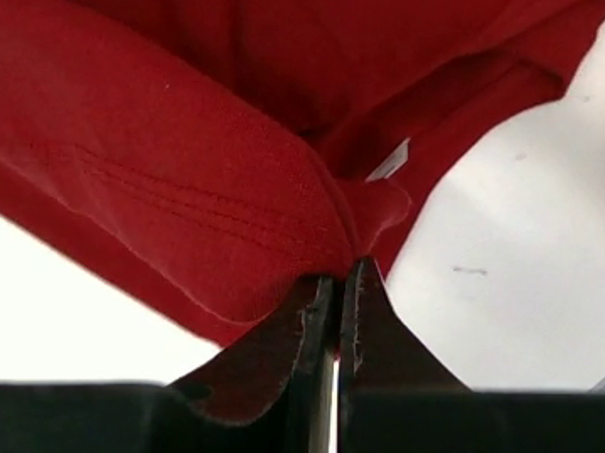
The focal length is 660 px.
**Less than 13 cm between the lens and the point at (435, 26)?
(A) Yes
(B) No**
(B) No

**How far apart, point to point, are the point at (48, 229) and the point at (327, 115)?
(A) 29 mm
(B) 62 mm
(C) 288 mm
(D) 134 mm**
(D) 134 mm

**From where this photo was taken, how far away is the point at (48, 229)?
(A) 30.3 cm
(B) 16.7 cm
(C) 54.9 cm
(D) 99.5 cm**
(A) 30.3 cm

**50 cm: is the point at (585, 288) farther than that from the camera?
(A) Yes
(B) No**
(B) No

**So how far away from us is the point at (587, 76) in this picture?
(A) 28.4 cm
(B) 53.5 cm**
(A) 28.4 cm

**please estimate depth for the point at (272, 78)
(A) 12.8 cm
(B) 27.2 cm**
(B) 27.2 cm

